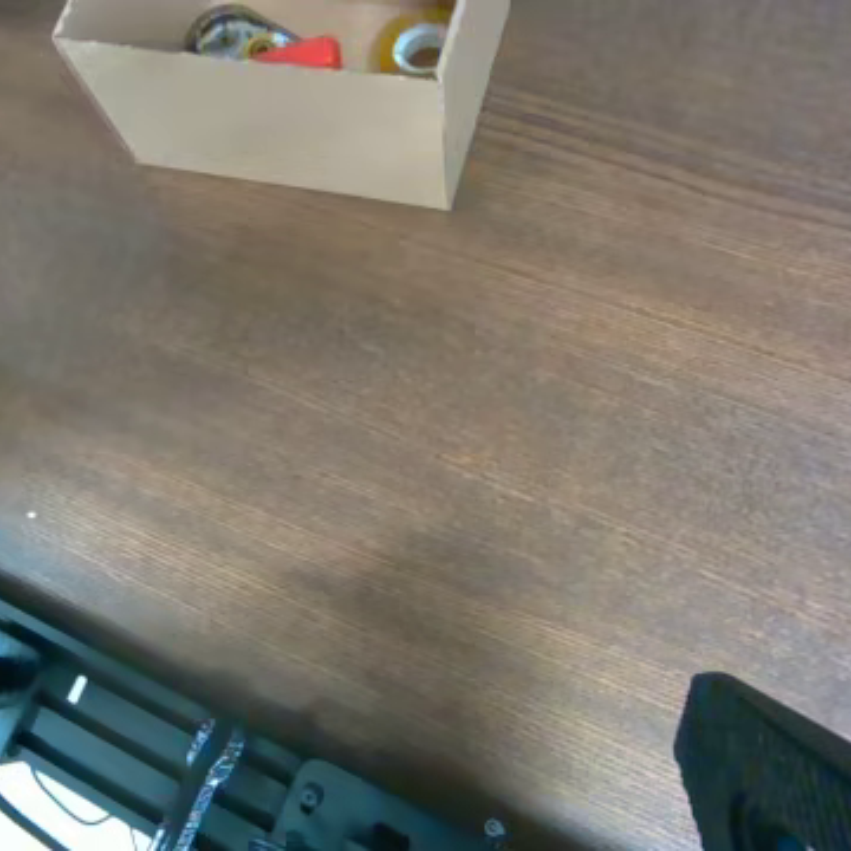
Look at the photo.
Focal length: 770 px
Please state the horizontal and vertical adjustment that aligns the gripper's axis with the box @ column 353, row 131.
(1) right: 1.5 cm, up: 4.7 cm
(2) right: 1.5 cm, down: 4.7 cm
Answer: (1)
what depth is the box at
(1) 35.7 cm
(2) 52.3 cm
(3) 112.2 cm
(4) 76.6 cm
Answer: (1)
